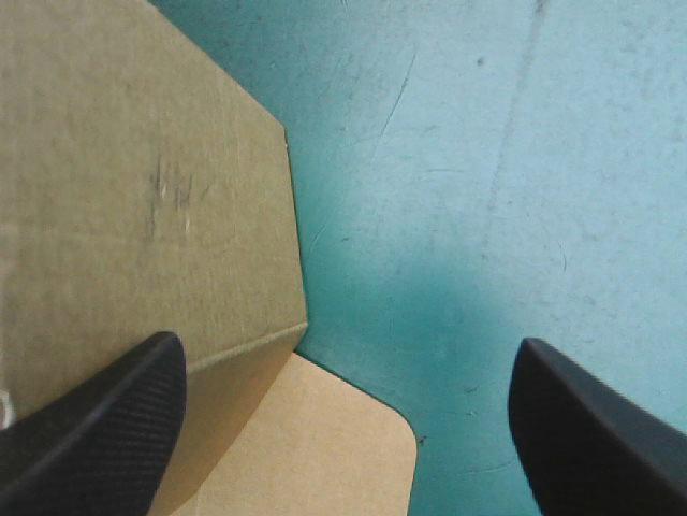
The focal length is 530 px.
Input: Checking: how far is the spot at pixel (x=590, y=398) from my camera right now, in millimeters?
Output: 92 millimeters
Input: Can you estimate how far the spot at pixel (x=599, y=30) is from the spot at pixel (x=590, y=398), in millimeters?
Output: 210 millimeters
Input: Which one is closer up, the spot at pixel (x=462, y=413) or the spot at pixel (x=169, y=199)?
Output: the spot at pixel (x=169, y=199)
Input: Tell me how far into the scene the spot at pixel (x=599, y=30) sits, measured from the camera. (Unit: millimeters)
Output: 246 millimeters
